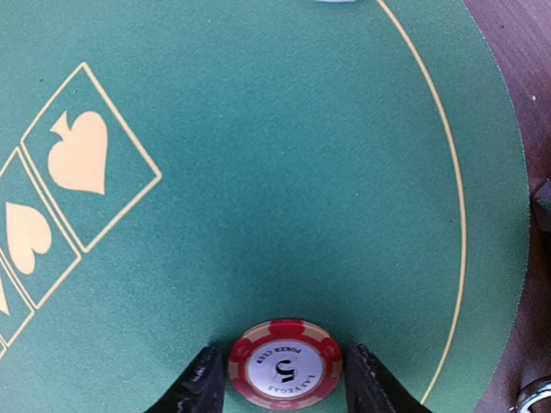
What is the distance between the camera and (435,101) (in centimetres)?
8.4

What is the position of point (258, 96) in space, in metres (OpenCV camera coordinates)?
(-0.006, -0.032, 0.084)

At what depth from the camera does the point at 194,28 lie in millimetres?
81

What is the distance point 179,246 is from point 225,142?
0.035 m

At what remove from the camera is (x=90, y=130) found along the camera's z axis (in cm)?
8.4

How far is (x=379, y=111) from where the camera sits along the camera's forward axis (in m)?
0.085

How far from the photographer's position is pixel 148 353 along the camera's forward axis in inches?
3.62

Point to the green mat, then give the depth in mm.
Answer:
[258, 172], 86 mm

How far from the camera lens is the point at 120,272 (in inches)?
3.50

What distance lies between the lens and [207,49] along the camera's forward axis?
0.082 meters

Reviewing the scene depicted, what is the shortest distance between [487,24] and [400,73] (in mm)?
56

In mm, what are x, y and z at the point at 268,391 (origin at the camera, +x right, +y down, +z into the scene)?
(-4, 63, 85)

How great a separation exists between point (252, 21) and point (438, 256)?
100 mm

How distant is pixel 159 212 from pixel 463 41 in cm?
12.3

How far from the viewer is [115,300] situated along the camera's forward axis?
0.295ft
